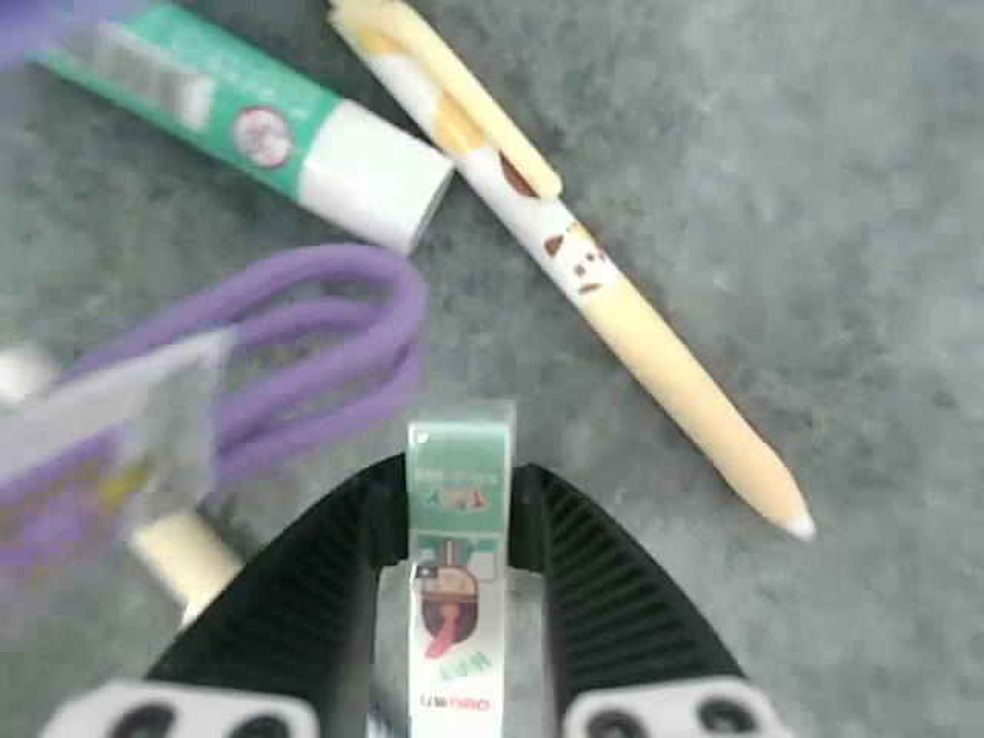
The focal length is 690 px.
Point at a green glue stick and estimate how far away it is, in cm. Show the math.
Position in the image: (232, 113)
Endpoints: (219, 159), (273, 59)
Size in pixels = √((273 − 219)² + (159 − 59)²) = 114 px
Physical size ≈ 1.9 cm
Distance = focal length × physical size ÷ size in pixels = 690 × 1.9 ÷ 114 = 11.5 cm
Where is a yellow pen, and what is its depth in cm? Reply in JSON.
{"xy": [615, 308], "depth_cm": 13.1}
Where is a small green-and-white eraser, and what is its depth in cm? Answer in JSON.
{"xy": [457, 585], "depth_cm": 12.5}
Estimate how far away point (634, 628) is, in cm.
9.1
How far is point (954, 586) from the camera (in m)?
0.153
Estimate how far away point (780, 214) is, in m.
0.136
